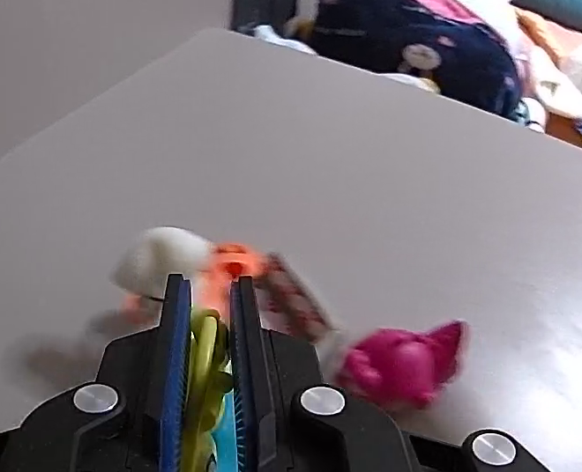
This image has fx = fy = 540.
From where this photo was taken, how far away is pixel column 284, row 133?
About 41.3 cm
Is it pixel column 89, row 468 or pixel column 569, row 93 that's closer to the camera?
Pixel column 89, row 468
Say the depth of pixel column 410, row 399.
About 22.2 cm
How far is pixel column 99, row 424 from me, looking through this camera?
About 7.1 cm
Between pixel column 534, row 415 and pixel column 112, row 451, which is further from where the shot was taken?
Pixel column 534, row 415
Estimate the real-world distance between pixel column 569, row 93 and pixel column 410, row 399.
About 104.0 cm
